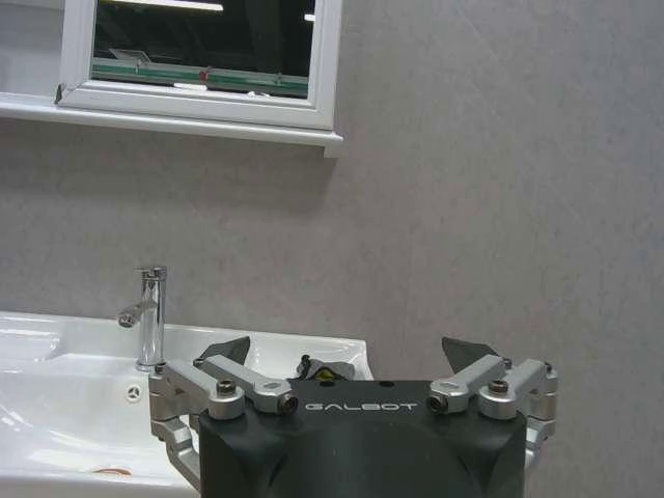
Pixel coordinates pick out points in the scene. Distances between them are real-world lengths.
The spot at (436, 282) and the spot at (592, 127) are 18 inches apart.
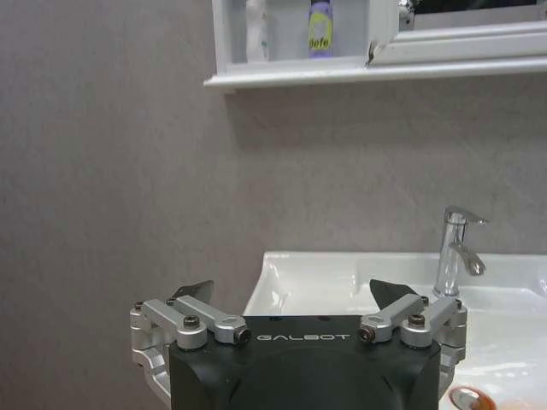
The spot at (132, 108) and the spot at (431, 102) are 25 inches apart.
